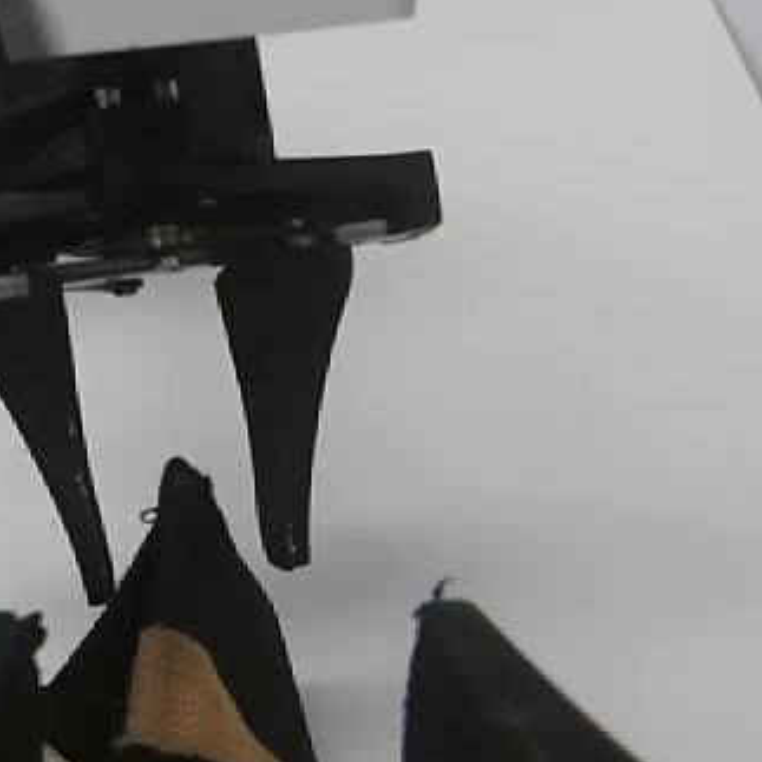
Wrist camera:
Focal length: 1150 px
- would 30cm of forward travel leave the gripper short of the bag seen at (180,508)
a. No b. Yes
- a.
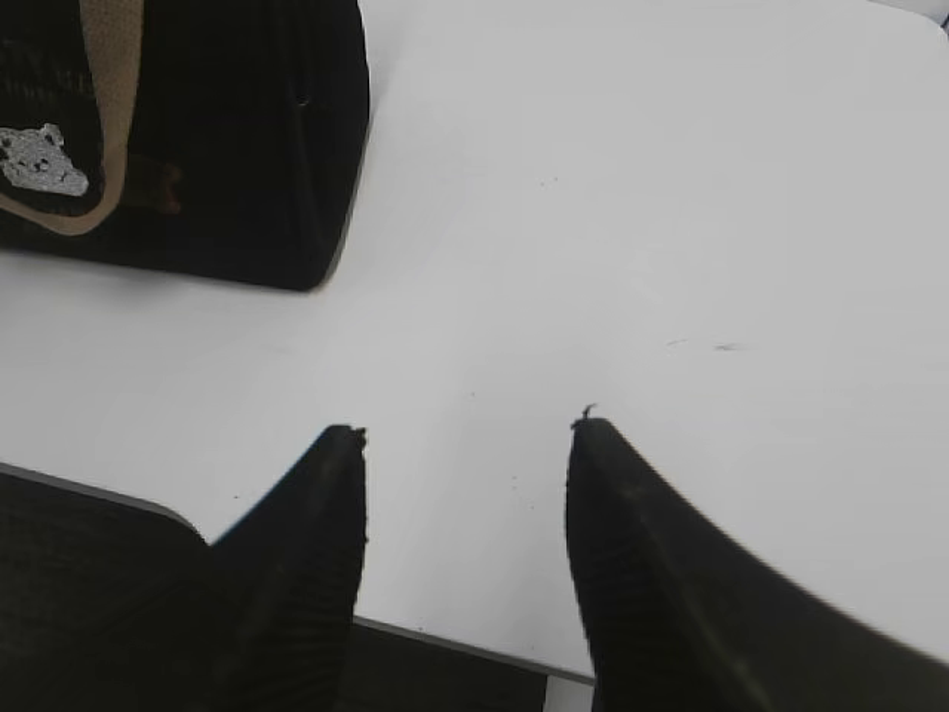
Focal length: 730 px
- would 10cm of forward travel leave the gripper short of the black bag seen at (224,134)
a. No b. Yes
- b.
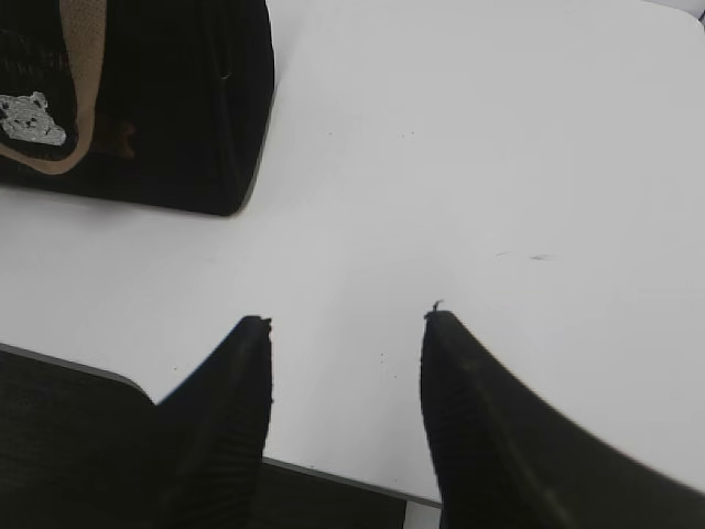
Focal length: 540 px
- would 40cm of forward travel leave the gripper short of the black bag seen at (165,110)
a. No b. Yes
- a.
